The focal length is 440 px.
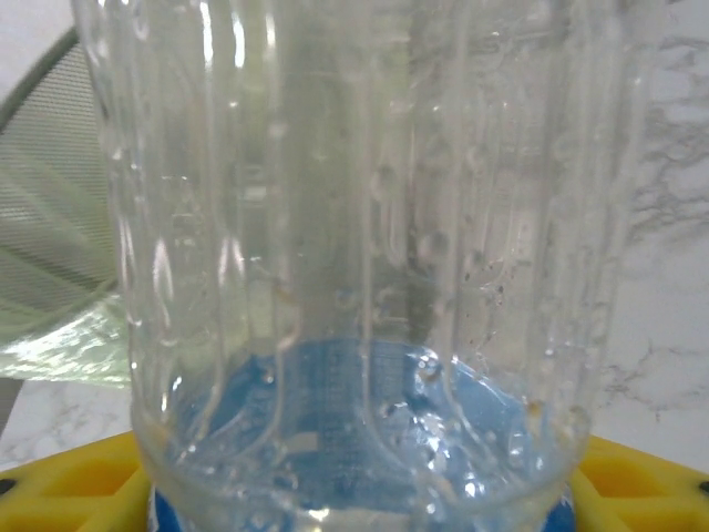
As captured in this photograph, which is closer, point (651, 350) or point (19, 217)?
point (19, 217)

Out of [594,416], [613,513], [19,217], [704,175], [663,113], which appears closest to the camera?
[613,513]

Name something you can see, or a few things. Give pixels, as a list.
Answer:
- clear bottle (355, 222)

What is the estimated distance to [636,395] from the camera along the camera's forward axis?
30.7 cm

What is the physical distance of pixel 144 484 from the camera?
0.066m

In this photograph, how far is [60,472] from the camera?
6.5 centimetres

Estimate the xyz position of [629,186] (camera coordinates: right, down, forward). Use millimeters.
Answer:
(237, -71, 372)

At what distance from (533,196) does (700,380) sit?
187 mm

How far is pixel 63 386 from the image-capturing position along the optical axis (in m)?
0.591

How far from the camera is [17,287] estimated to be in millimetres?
265

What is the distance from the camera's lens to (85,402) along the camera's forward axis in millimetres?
556

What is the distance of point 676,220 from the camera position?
1.133ft

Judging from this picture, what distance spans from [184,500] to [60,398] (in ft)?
2.124

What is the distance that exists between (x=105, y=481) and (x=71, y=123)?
1.088 ft

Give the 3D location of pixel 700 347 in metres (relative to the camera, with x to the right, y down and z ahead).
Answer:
(0.243, 0.055, 0.303)

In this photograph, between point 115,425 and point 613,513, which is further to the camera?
point 115,425

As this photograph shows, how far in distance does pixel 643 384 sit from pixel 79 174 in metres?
0.443

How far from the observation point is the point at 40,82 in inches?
11.91
